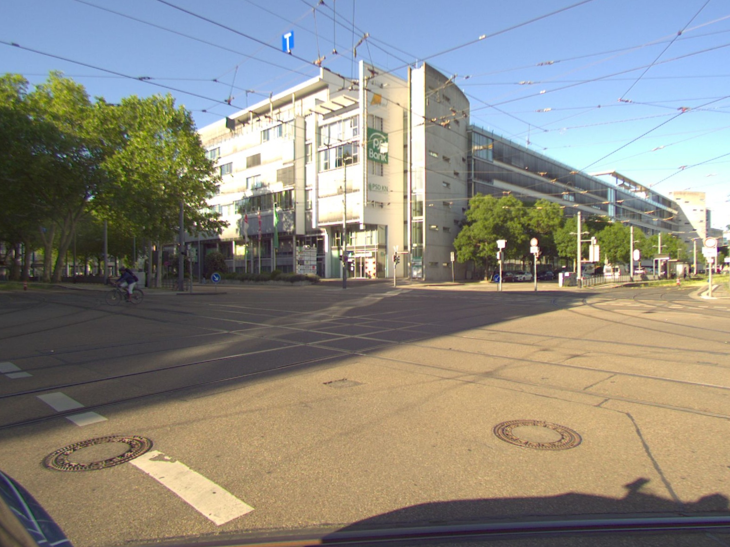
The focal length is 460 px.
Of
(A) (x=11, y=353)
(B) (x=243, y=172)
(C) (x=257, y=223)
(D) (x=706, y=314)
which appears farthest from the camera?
(B) (x=243, y=172)

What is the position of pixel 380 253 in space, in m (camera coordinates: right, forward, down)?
(2.19, 64.84, -2.64)

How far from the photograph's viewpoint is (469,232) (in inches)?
2143

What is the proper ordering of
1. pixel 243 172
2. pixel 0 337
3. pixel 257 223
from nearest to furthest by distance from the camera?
pixel 0 337 < pixel 257 223 < pixel 243 172

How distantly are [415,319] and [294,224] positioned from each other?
173ft

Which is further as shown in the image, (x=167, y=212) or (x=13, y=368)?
(x=167, y=212)

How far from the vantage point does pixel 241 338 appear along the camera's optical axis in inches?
396

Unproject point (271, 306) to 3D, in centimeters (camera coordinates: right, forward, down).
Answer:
(-388, 1960, 132)

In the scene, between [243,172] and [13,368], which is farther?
[243,172]

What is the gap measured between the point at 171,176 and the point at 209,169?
4060 mm

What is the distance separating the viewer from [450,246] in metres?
58.5

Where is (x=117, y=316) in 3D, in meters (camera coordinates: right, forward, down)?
(-8.01, 15.58, 1.35)

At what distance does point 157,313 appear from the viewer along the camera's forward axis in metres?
16.6

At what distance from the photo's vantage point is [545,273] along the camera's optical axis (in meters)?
69.2

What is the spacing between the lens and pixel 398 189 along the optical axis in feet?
192

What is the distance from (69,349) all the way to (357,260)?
5301 cm

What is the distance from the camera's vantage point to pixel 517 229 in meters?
53.5

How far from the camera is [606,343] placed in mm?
8978

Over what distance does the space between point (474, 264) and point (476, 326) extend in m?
53.5

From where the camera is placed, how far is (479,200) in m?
56.4

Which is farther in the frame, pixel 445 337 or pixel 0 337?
pixel 0 337

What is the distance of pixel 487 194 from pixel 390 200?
12007mm

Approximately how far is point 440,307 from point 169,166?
87.4 feet
